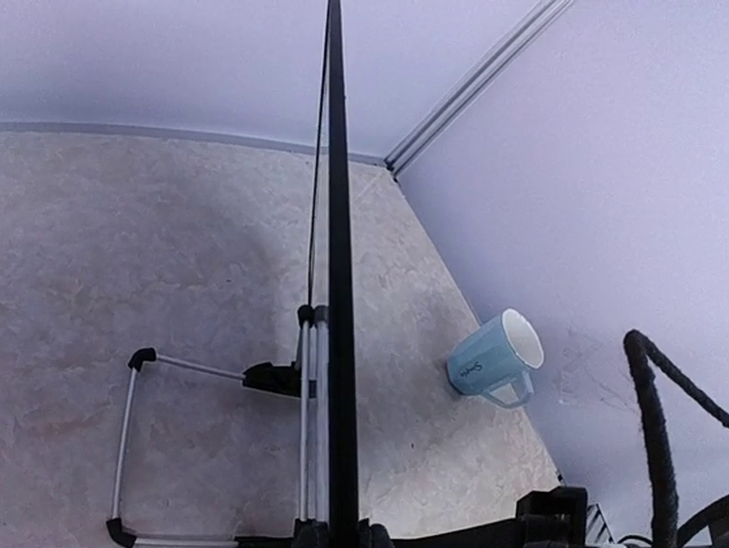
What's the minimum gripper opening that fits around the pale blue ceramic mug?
12.3 centimeters.
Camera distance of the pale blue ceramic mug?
53.3 centimeters.
